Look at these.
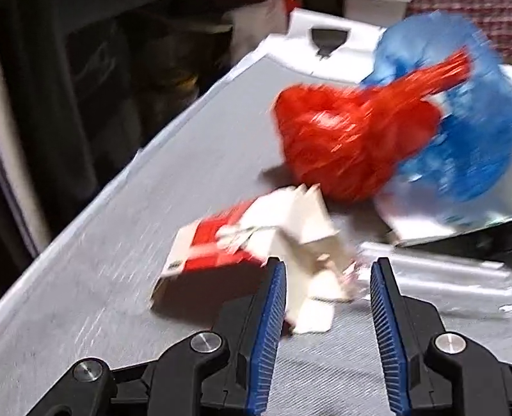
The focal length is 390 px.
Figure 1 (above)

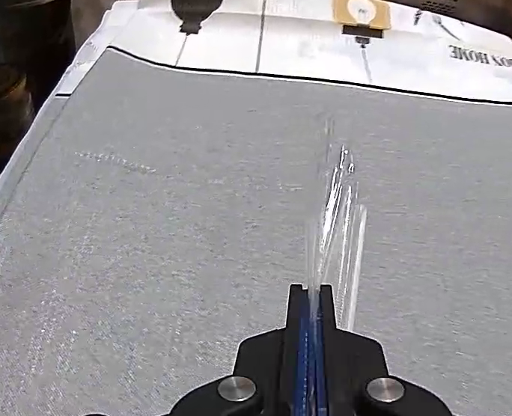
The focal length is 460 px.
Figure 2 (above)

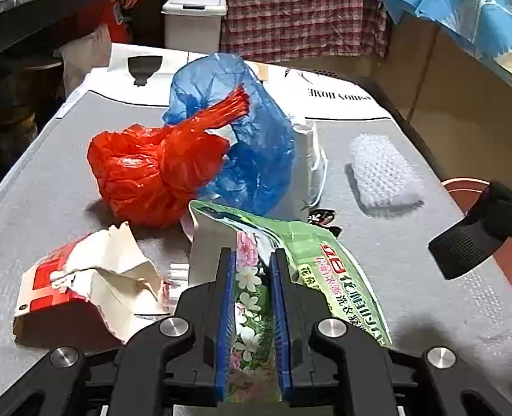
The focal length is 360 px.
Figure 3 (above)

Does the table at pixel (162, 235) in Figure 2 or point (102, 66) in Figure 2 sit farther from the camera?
Point (102, 66) in Figure 2.
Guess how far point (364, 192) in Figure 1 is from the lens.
About 24.9 cm.
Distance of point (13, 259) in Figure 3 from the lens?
About 22.1 cm.
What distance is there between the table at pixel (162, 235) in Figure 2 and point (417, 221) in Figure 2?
About 15.2 cm.
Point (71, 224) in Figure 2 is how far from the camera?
About 24.9 cm.
